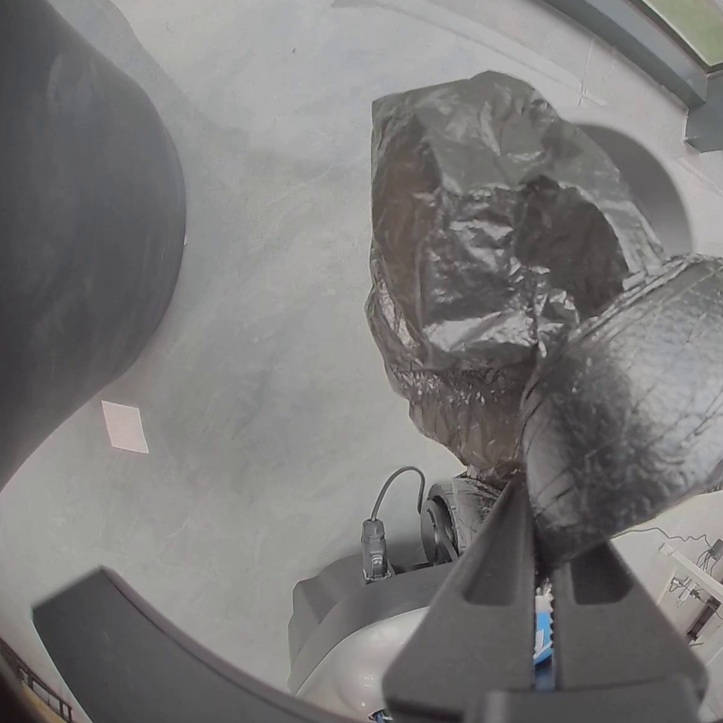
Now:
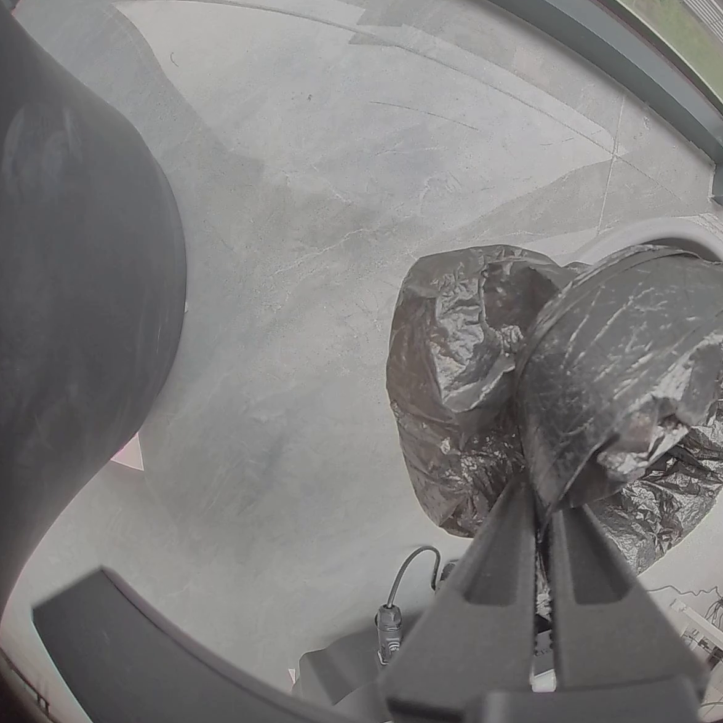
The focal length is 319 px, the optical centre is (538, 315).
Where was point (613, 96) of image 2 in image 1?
[581, 42]
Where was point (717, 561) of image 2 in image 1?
[704, 509]
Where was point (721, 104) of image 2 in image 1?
[692, 50]
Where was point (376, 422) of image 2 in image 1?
[359, 341]
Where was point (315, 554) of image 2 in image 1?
[305, 476]
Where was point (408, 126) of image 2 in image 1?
[383, 71]
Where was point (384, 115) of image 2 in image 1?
[362, 63]
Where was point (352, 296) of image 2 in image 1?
[335, 223]
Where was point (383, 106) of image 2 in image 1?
[360, 55]
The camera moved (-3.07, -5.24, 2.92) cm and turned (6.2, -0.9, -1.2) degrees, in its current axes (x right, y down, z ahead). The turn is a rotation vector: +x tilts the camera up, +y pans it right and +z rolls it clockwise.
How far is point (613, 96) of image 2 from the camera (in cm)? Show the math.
In image 1: (581, 42)
Lens distortion: too large to triangulate
Estimated depth ≈ 41.9 cm
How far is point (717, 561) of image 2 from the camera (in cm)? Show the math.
In image 1: (704, 509)
Lens distortion: too large to triangulate
Estimated depth ≈ 99.4 cm
